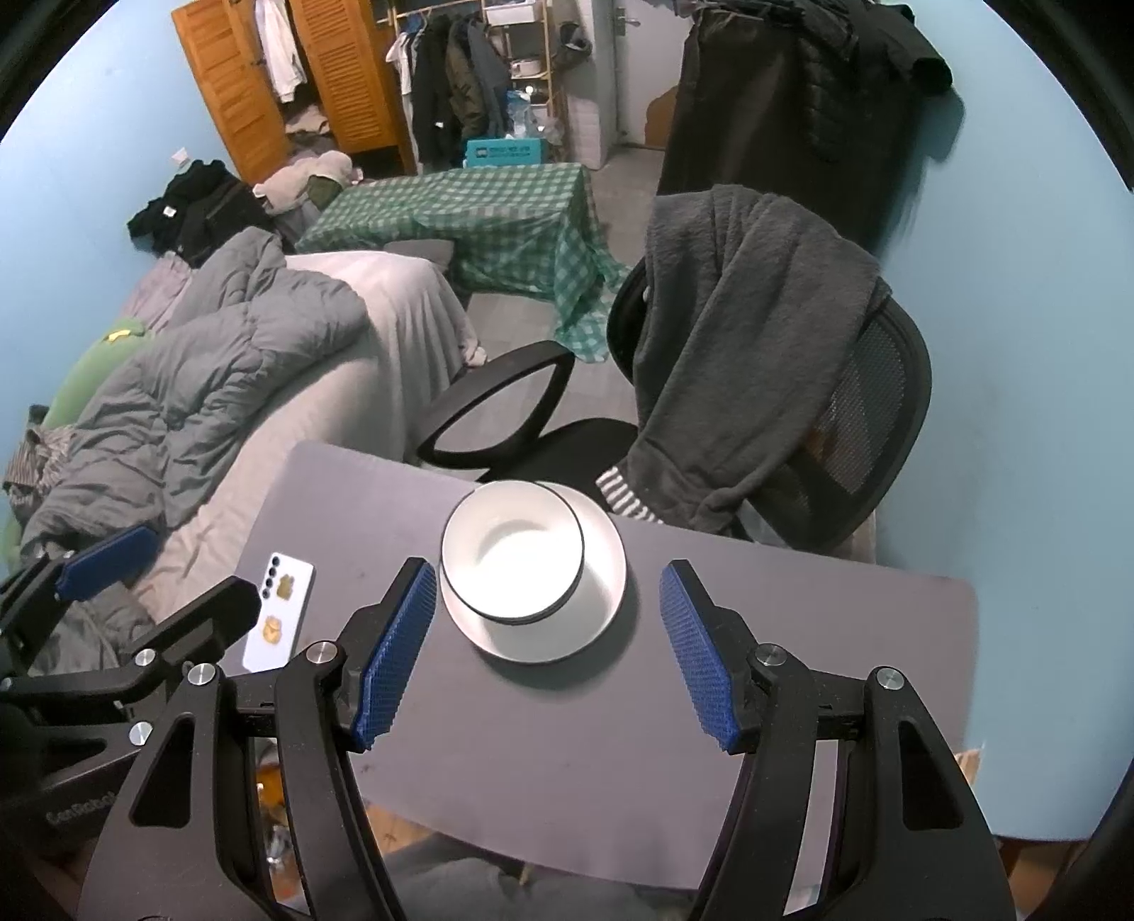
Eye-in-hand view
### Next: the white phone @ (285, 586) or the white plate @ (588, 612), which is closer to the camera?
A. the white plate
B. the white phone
A.

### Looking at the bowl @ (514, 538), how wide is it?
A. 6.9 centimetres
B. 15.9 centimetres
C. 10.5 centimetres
C.

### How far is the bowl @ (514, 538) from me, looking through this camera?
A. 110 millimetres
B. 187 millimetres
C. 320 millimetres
C.

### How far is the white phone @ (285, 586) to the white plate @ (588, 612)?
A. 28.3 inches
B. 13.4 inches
B.

